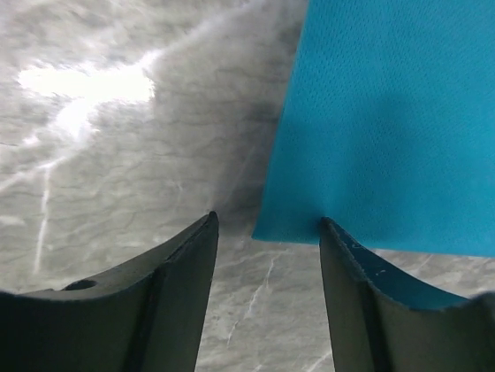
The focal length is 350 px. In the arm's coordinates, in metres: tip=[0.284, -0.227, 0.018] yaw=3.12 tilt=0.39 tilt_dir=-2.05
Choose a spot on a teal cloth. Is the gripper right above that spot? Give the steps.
Teal cloth: at (421, 134)
Going straight down, the gripper lands at: (266, 217)
Offset right in the image: about 0.063 m
Offset up in the image: about 0.037 m
Image right, in the arm's axes = (cos(yaw), sin(yaw)) = (cos(3.12), sin(3.12)) = (-1.000, 0.022)
Image up, in the arm's axes = (-sin(yaw), cos(yaw)) = (-0.022, -1.000)
Move = offset right * image right + offset up * image up = 0.063 * (-1.000, 0.022) + 0.037 * (-0.022, -1.000) = (-0.064, -0.036) m
Target = tip + move = (0.284, -0.227) + (-0.064, -0.036) = (0.220, -0.263) m
Distance to move = sqrt((-0.064)^2 + (-0.036)^2) = 0.073 m
Lined up (within 0.02 m)? 0.073 >= 0.02, so no
